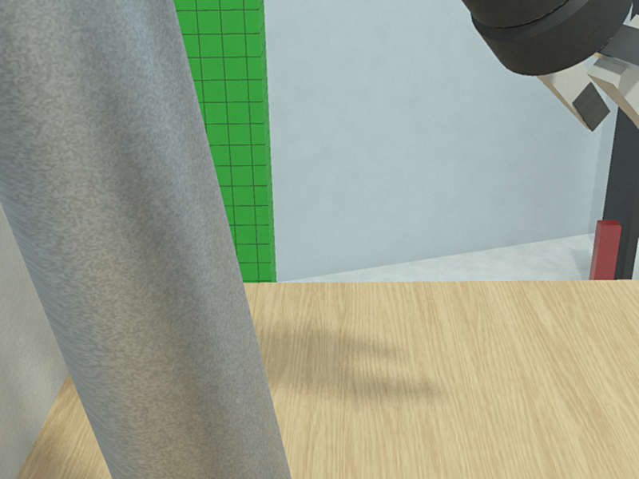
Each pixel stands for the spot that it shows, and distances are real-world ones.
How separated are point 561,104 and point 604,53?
2.686 metres

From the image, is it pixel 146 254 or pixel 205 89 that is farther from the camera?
pixel 205 89

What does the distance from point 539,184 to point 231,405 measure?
2891mm

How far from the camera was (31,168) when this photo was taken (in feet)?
0.919

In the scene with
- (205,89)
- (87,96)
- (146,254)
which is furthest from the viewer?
(205,89)

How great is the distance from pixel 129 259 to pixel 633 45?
272mm

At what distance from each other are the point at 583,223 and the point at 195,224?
311.1 centimetres

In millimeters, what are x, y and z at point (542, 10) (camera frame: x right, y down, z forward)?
(107, -110, 402)

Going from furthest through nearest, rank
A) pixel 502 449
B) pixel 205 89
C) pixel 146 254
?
pixel 205 89, pixel 502 449, pixel 146 254

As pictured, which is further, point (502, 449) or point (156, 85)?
point (502, 449)

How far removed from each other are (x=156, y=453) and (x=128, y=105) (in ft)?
0.493

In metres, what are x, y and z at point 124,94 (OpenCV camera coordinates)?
(-0.064, -0.047, 0.273)

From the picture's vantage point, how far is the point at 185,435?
0.342m

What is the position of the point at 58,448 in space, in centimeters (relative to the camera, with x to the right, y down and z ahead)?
(-25.4, 20.4, 81.5)

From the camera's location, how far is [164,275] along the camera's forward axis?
0.307 m

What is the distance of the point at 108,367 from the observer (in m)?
0.324

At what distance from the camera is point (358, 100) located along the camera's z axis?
2.751 meters

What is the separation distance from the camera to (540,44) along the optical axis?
41.5 cm

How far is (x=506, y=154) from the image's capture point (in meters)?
3.001

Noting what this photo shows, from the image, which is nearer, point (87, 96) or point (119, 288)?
point (87, 96)

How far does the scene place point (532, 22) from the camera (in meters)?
0.410

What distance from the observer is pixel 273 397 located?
882mm

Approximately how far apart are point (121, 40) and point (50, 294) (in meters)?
0.104
